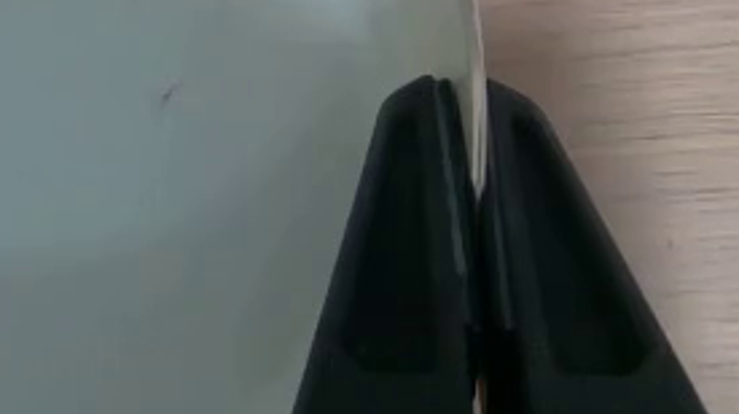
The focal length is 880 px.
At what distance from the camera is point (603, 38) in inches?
5.09

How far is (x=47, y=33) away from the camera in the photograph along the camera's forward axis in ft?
0.488

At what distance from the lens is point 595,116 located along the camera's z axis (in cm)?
12.9

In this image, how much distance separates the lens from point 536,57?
130mm

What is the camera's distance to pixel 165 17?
0.480 feet

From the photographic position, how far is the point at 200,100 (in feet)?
0.482

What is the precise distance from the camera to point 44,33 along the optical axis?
5.86 inches

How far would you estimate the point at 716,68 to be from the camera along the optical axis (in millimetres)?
128

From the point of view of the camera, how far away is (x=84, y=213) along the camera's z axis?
14.8 cm
